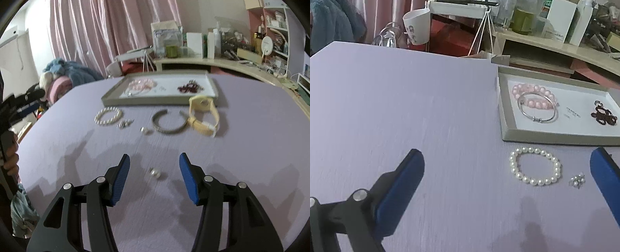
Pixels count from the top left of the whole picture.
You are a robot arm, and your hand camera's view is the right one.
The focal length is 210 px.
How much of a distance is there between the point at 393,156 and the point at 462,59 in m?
0.309

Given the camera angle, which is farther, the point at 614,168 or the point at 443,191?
the point at 443,191

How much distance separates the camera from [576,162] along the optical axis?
0.899 ft

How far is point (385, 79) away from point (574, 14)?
2.531 feet

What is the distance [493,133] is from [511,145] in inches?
1.26

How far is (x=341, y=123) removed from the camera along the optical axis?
0.278 m

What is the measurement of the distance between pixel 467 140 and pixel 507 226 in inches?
5.13

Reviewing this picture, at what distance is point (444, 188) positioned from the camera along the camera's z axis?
231 mm

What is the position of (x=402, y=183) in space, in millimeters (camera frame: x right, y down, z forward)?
(-30, 27, 92)

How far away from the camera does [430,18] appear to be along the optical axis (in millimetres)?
628

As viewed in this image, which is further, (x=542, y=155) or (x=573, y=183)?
(x=542, y=155)

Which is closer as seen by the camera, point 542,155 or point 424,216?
point 424,216

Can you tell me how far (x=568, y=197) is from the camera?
230 mm

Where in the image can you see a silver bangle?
(538, 110)

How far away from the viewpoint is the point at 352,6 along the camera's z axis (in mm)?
899

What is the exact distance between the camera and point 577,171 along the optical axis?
0.263m

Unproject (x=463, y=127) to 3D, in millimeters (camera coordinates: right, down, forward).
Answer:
(-3, 3, 308)

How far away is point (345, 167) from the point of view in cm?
22.7
